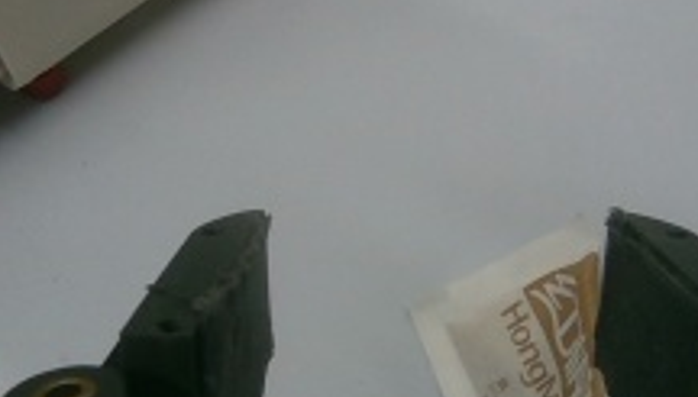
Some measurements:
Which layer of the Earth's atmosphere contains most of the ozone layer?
The stratosphere contains most of the ozone layer.

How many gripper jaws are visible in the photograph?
Two gripper jaws are visible.

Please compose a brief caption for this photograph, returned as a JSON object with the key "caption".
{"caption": "A printed paper packet beside a gripper on a plain surface"}

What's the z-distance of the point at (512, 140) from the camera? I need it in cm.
21.4

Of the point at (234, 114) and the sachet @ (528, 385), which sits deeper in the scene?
point at (234, 114)

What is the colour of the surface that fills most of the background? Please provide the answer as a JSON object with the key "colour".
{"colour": "light grey"}

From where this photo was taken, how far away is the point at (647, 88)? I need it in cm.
22.4

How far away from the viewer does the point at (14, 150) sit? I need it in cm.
22.9

